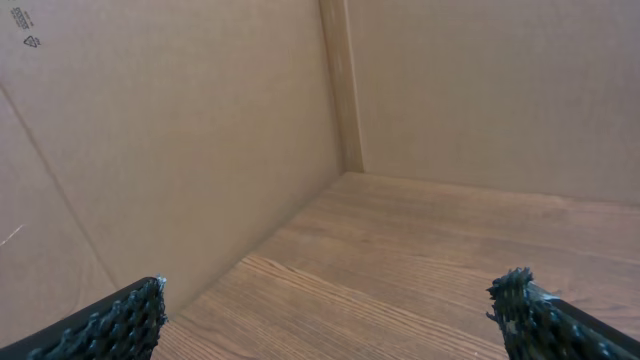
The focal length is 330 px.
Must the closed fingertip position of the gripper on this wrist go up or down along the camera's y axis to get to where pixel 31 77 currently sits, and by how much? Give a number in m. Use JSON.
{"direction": "up", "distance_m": 0.154}

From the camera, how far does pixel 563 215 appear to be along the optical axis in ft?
1.870

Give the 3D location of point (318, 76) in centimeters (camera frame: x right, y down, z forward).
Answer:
(-0.6, -26.2, 81.6)

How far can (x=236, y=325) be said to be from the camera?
0.503 m

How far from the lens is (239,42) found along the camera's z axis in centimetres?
61.0

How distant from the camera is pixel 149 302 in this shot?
0.087 metres

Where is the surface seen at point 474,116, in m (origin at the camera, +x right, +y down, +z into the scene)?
(0.311, -0.130, 0.656)

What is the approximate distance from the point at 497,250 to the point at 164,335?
1.825ft

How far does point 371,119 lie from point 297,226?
32.1 cm

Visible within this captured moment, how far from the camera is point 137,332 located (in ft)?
0.270

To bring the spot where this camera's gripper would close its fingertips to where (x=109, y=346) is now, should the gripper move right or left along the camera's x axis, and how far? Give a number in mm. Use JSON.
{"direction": "left", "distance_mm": 47}

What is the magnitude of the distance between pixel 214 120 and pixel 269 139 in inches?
5.68

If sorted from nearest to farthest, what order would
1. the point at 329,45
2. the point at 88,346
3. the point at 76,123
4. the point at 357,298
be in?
the point at 88,346 < the point at 76,123 < the point at 357,298 < the point at 329,45

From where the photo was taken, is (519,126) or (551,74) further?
(519,126)

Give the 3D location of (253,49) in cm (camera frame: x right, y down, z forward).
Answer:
(-13.3, -25.9, 63.9)

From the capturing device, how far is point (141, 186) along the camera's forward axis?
0.493 meters

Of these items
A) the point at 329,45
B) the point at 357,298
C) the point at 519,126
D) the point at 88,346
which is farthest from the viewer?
the point at 329,45

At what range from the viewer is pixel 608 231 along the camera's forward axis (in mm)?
515

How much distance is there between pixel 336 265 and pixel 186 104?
0.376 metres

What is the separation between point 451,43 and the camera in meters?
0.623

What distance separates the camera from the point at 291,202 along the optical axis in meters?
0.789

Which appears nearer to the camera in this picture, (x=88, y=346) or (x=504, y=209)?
(x=88, y=346)

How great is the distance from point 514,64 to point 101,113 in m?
0.670

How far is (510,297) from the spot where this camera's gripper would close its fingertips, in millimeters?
53

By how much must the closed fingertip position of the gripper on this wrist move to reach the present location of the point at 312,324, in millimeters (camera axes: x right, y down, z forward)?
(-11, 177, 380)

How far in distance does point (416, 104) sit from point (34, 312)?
73.2cm

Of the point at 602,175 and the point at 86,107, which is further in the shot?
the point at 602,175
